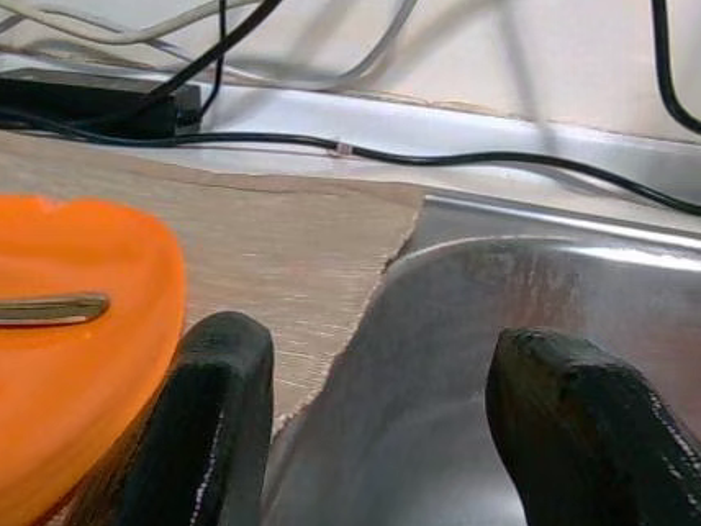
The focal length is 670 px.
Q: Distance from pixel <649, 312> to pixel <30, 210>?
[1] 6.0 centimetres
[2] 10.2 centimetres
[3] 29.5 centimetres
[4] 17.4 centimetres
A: 3
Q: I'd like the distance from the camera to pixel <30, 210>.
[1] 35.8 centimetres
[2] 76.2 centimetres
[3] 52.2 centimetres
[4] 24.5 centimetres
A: 4
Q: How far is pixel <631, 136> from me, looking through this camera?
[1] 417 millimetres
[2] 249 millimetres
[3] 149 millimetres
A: 1
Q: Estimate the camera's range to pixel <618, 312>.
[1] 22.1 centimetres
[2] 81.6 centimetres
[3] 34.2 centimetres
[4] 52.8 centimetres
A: 3
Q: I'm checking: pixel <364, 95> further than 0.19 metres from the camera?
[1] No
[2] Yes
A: 2
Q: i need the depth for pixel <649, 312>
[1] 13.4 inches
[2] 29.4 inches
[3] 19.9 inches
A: 1
